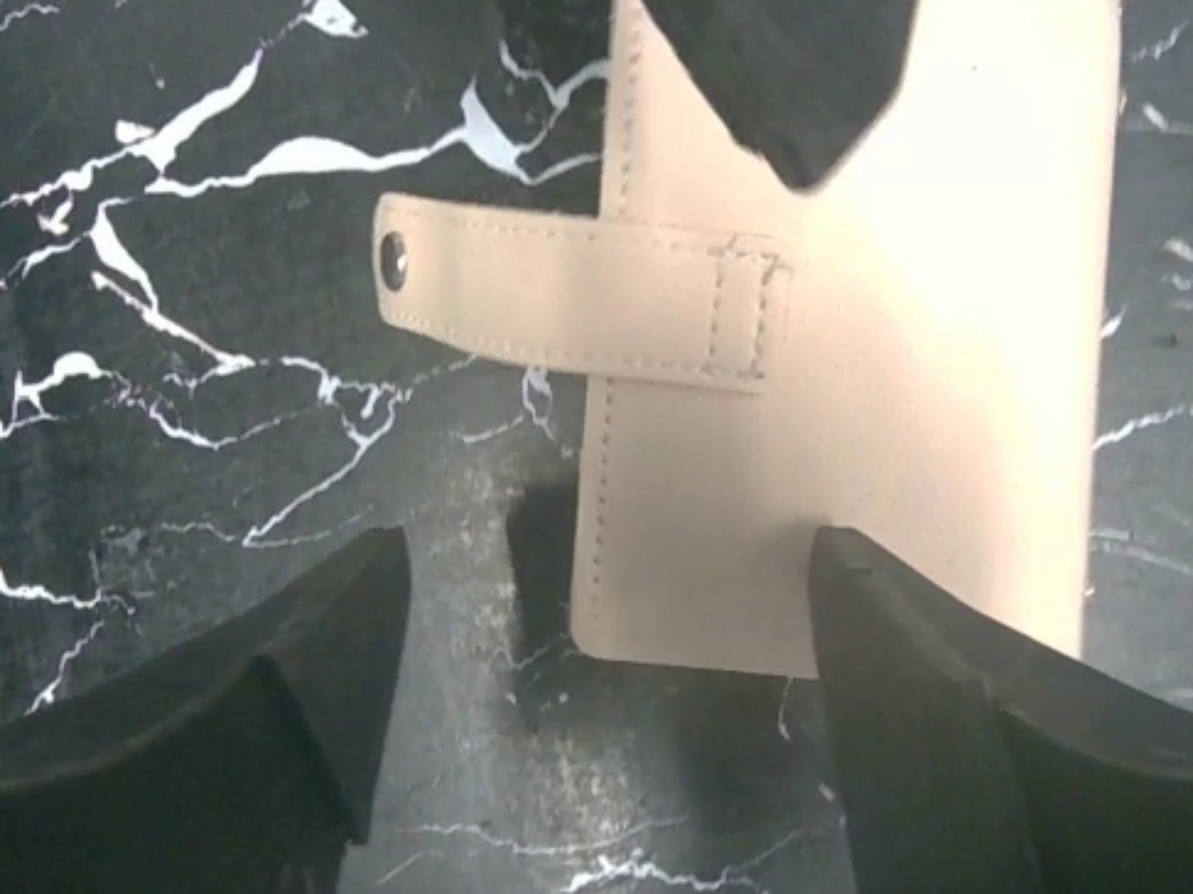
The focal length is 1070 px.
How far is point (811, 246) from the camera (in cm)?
14.8
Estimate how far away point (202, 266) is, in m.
0.193
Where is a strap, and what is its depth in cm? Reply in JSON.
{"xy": [585, 295], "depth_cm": 15.5}
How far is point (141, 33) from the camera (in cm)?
19.6
